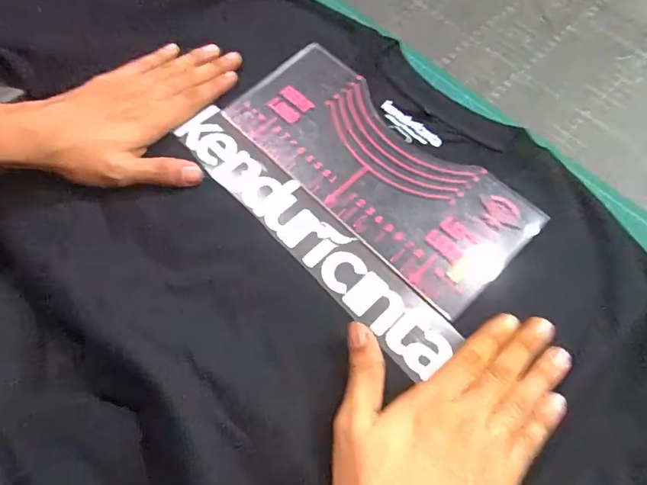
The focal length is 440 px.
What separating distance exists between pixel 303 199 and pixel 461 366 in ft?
0.559

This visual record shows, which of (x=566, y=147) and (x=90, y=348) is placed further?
(x=566, y=147)

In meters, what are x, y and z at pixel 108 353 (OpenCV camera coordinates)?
(-0.144, 0.074, 0.292)

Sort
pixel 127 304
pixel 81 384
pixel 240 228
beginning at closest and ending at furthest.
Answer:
pixel 81 384 → pixel 127 304 → pixel 240 228

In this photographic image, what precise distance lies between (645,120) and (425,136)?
201mm

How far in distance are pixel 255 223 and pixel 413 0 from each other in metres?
0.294

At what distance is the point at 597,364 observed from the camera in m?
0.299

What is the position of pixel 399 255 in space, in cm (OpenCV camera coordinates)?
(5.7, 0.9, 32.8)

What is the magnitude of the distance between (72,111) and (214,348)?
8.47 inches

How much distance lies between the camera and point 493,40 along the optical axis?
429 millimetres

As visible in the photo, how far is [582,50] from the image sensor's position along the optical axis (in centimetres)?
42.1

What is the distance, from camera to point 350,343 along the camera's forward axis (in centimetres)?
28.5

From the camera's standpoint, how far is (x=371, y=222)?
33.9cm

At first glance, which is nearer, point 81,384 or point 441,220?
point 81,384

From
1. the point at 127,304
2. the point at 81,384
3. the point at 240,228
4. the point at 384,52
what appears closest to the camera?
the point at 81,384

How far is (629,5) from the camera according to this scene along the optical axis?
44.4cm

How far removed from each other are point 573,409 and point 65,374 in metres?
0.332

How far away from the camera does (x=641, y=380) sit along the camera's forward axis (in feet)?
0.966

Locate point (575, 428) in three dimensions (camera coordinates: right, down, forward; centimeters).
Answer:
(16.7, 12.4, 28.9)

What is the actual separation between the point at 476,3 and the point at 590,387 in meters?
0.380

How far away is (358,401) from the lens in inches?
10.57

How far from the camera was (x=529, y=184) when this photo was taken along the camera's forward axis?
347 millimetres

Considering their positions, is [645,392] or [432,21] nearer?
[645,392]
